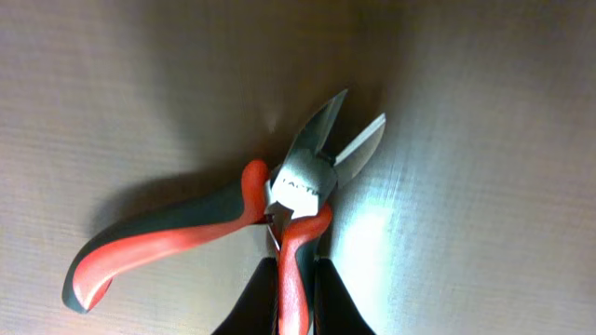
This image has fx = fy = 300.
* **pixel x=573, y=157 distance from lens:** 7 centimeters.
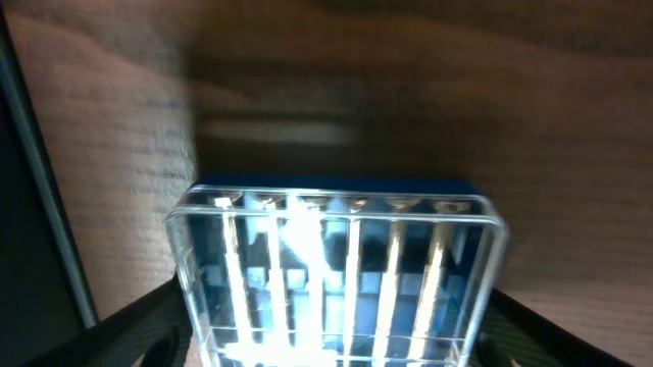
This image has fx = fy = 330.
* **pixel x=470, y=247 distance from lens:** 7 centimeters.
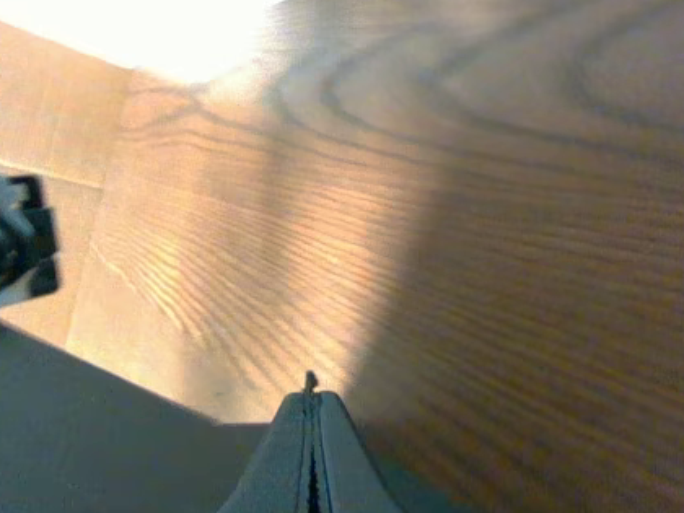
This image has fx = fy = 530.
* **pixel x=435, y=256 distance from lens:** 31 centimeters.
